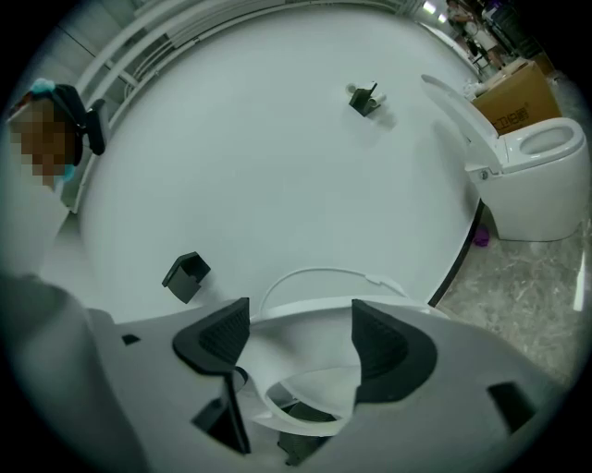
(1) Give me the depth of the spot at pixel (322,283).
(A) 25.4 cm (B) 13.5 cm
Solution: A
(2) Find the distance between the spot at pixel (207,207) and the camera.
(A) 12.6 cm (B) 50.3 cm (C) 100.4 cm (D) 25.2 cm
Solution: B
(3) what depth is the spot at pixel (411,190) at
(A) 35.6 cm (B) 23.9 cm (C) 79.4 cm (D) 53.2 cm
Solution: D
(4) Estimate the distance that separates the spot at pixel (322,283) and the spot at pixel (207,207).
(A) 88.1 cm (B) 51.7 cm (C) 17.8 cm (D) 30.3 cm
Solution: B
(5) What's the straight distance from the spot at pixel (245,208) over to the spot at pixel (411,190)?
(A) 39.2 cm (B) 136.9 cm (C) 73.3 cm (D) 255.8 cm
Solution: C
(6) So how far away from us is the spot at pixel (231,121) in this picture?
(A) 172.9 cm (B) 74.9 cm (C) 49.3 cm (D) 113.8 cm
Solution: C
